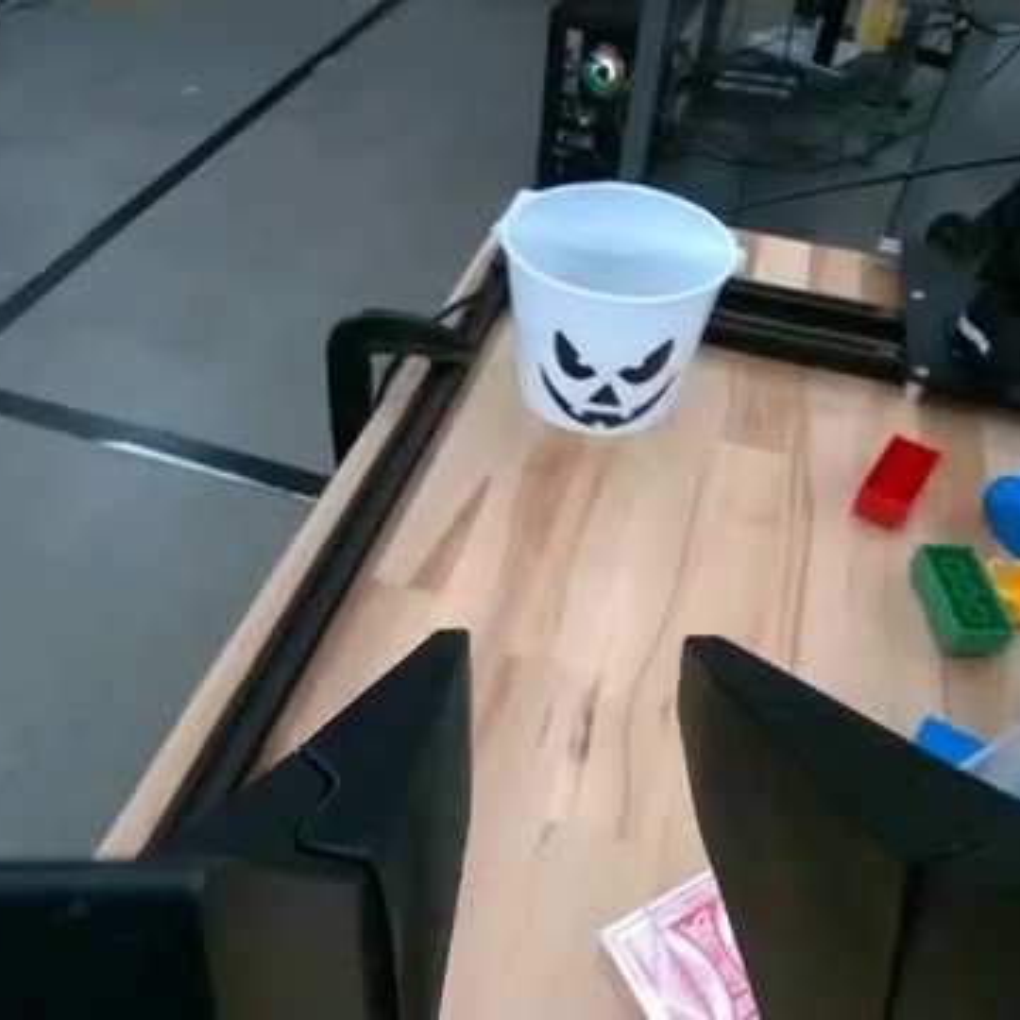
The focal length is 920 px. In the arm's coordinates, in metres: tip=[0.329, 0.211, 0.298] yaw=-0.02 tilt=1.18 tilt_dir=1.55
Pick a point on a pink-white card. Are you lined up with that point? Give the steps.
Pink-white card: pixel (684, 950)
Spot straight below the gripper: below the picture
Offset right in the picture ≈ 0.060 m
Offset up in the picture ≈ 0.086 m
Picture right, in the arm's axes = (cos(yaw), sin(yaw)) = (cos(-0.02), sin(-0.02)) = (1.000, -0.020)
Picture up, in the arm's axes = (-sin(yaw), cos(yaw)) = (0.020, 1.000)
Move = offset right × picture right + offset up × picture up = 0.060 × (1.000, -0.020) + 0.086 × (0.020, 1.000) = (0.062, 0.085) m
Goal = tip + move = (0.329, 0.211) + (0.062, 0.085) = (0.391, 0.296) m
Distance to move = √(0.062² + 0.085²) = 0.105 m
Lined up (within 0.02 m)? 0.105 ≥ 0.02, so no
